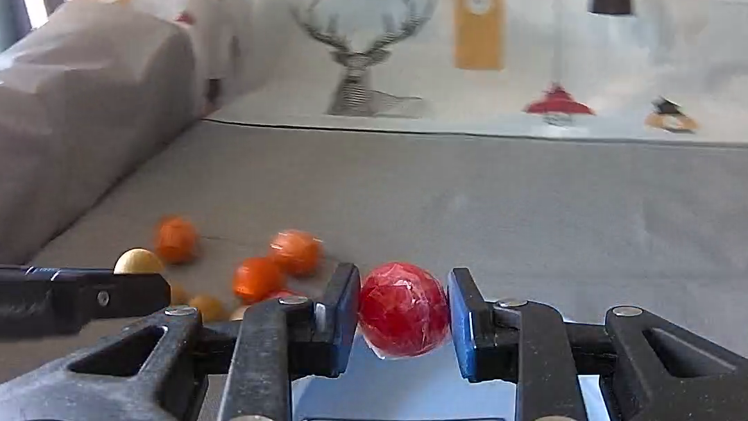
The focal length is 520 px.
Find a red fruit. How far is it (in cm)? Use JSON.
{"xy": [403, 306], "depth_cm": 13.3}
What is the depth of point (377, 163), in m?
0.523
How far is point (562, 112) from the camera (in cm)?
57.8
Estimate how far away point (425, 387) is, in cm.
29.0
